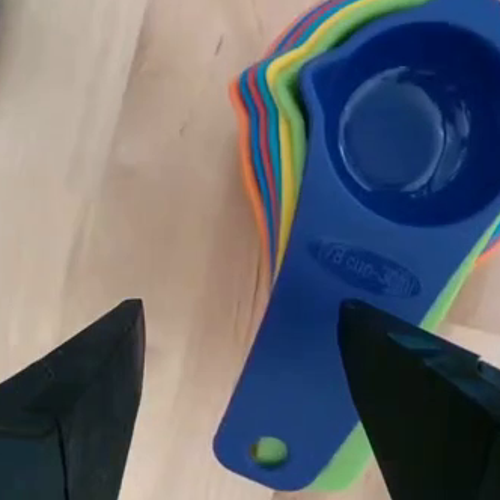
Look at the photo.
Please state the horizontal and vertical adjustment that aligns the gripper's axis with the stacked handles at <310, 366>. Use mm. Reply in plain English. 16 mm right and 18 mm down in the tool frame.
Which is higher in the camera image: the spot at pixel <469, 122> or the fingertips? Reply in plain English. In the camera image, the spot at pixel <469, 122> appears higher than the fingertips.
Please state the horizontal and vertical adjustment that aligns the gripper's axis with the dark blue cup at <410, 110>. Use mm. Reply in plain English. 43 mm right and 41 mm up in the tool frame.
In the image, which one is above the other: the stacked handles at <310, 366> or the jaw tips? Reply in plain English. In the image, the jaw tips are above the stacked handles at <310, 366>.
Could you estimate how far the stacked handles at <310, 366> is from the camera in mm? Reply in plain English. 121 mm or so.
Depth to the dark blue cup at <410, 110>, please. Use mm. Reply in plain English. The camera is 126 mm from the dark blue cup at <410, 110>.
